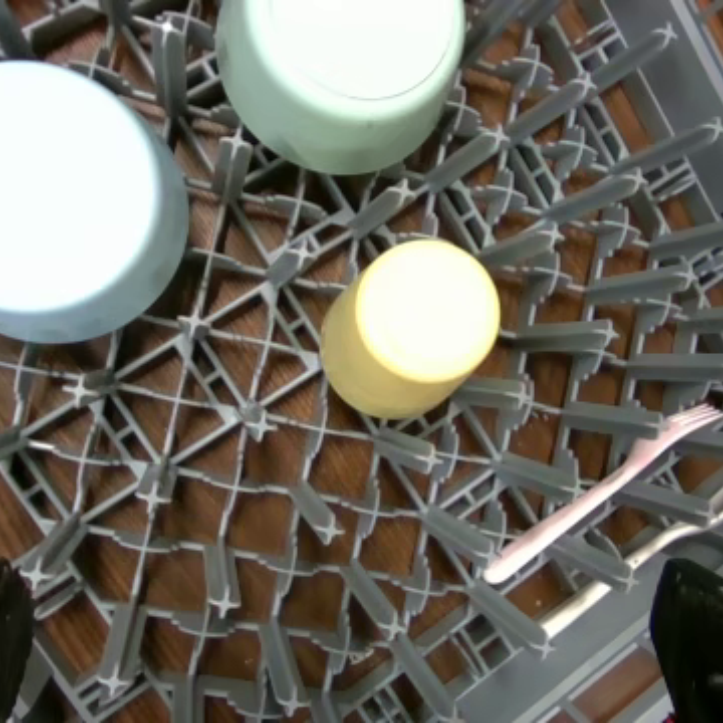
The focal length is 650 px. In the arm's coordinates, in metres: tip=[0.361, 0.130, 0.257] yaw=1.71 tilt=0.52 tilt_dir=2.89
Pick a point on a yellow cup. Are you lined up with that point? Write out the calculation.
Yellow cup: at (410, 324)
Going straight down, the gripper lands at: (237, 438)
Gap right in the picture ≈ 0.059 m
Gap up in the picture ≈ 0.053 m
Picture right, in the arm's axes = (cos(yaw), sin(yaw)) = (cos(1.71), sin(1.71)) = (-0.139, 0.990)
Picture up, in the arm's axes = (-sin(yaw), cos(yaw)) = (-0.990, -0.139)
Move = gap right × picture right + gap up × picture up = 0.059 × (-0.139, 0.990) + 0.053 × (-0.990, -0.139) = (-0.061, 0.051) m
Target = tip + move = (0.361, 0.130) + (-0.061, 0.051) = (0.300, 0.181) m
Distance to move = √((-0.061)² + 0.051²) = 0.080 m
Lined up (within 0.02 m)? 0.080 ≥ 0.02, so no
